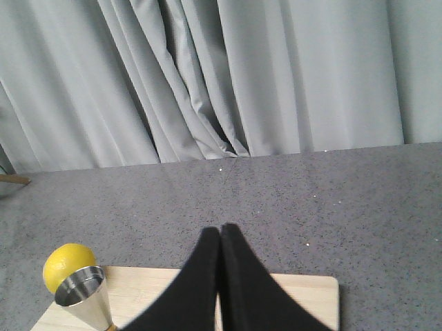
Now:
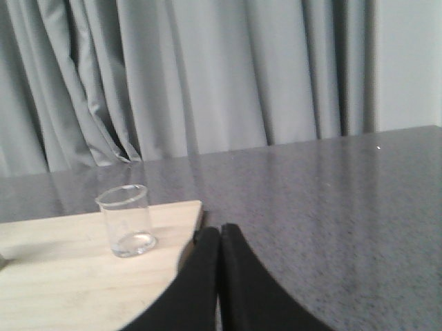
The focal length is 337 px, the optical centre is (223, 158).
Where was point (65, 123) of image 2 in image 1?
[170, 118]
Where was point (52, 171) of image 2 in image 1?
[162, 162]
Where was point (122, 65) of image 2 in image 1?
[224, 54]
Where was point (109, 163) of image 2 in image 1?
[216, 156]
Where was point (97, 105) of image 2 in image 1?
[200, 102]
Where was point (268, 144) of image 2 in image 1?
[406, 142]
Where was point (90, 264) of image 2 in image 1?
out of view
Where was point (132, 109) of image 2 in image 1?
[237, 103]
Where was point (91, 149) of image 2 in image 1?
[197, 141]
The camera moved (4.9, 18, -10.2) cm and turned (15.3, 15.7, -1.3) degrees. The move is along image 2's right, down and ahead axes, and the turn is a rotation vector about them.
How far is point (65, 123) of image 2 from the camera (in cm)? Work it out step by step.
Match in image 1: (170, 118)
Lens distortion: small
Without the rotation = (170, 118) rotated by (-15.3, -15.7, 1.3) degrees = (67, 207)
Shift in y = 207 − 123 = 84 px
Pixels from centre = 207 − 158 = 49 px
Depth = (focal length × move down − pixels from centre × move ahead) ÷ shift = (337 × 18 − 49 × (-10.2)) ÷ 84 = (6066 − (-499.8)) ÷ 84 = 6565.8 ÷ 84 = 78.2 cm
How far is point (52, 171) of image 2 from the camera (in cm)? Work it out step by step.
Match in image 1: (162, 162)
Lens distortion: small
Without the rotation = (162, 162) rotated by (-15.3, -15.7, 1.3) degrees = (52, 257)
Shift in y = 257 − 171 = 86 px
Pixels from centre = 257 − 158 = 99 px
Depth = (focal length × move down − pixels from centre × move ahead) ÷ shift = (337 × 18 − 99 × (-10.2)) ÷ 86 = (6066 − (-1009.8)) ÷ 86 = 7075.8 ÷ 86 = 82.3 cm
